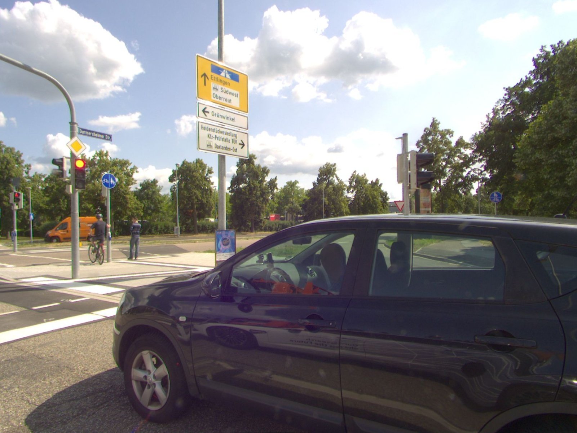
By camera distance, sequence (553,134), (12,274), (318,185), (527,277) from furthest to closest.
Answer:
(318,185)
(553,134)
(12,274)
(527,277)

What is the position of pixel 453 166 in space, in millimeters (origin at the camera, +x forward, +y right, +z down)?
(33825, 15257, -4499)

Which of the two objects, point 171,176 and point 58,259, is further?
point 171,176

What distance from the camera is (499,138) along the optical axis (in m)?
30.7

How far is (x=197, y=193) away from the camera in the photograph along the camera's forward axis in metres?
44.3

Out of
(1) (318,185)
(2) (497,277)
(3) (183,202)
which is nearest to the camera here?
(2) (497,277)

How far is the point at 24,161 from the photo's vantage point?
1957 inches

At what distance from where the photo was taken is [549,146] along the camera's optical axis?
19173 millimetres

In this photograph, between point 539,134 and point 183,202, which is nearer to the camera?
point 539,134

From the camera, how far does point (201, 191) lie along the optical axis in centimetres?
4515

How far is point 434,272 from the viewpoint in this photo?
3.17m

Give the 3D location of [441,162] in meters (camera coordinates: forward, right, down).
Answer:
(35.37, 14.88, -5.00)

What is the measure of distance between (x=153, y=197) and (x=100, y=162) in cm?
868

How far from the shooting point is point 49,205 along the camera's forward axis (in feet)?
179

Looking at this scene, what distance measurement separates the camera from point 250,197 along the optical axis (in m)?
50.4

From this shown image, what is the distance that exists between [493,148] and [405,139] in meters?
31.8

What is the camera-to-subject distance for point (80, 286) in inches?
325

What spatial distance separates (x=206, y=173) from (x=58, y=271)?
3902 cm

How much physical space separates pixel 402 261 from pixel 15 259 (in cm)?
1685

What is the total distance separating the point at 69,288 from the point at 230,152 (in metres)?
5.44

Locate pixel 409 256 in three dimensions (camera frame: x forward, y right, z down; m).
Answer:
(2.99, 1.00, 0.32)

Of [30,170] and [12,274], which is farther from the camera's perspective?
[30,170]

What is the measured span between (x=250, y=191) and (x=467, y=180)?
2967 cm
